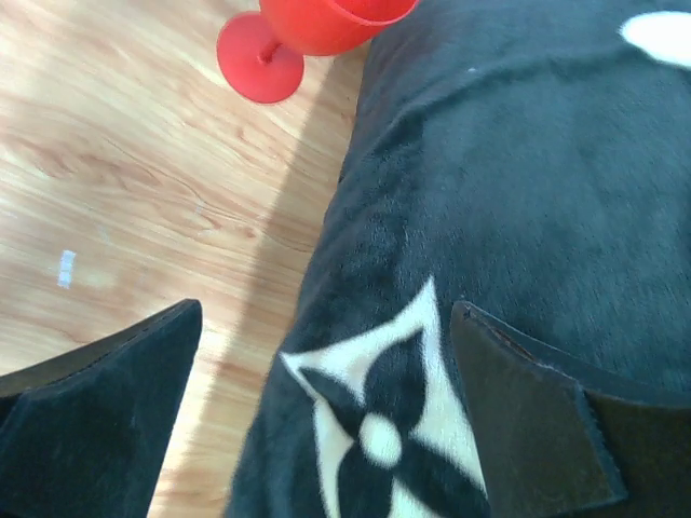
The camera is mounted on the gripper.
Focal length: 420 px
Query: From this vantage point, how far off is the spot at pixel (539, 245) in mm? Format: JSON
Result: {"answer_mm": 194}
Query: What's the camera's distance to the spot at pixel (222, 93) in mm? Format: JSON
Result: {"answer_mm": 341}
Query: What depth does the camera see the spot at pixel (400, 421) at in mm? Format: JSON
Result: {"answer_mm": 197}
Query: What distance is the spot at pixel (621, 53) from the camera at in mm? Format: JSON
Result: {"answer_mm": 206}
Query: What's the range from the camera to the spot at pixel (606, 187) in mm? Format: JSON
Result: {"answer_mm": 190}
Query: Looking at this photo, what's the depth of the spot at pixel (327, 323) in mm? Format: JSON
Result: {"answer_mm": 241}
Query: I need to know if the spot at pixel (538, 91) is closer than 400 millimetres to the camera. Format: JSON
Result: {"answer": true}
